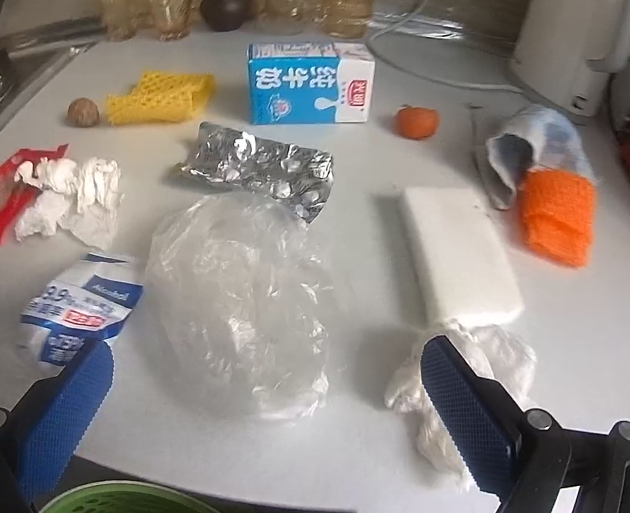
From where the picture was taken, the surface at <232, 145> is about 27.7 cm away.
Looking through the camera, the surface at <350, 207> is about 26.3 cm away.
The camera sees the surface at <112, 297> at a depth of 18.7 cm.
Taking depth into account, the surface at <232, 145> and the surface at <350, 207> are 10.4 cm apart.
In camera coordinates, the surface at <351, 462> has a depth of 16.4 cm.
